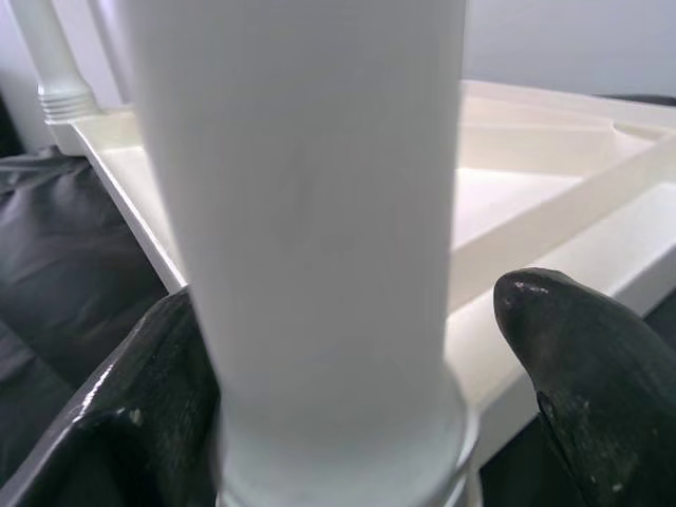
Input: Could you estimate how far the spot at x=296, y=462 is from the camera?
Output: Roughly 6.5 cm from the viewpoint.
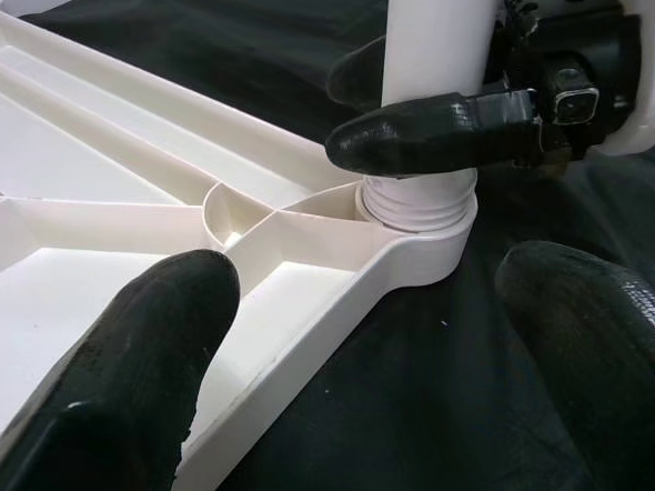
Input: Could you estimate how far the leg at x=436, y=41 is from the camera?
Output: Roughly 14.5 cm from the viewpoint.
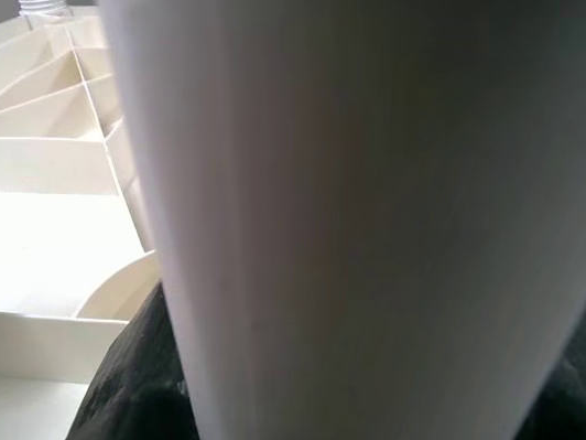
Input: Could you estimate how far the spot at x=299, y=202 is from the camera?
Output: Roughly 5.0 cm from the viewpoint.
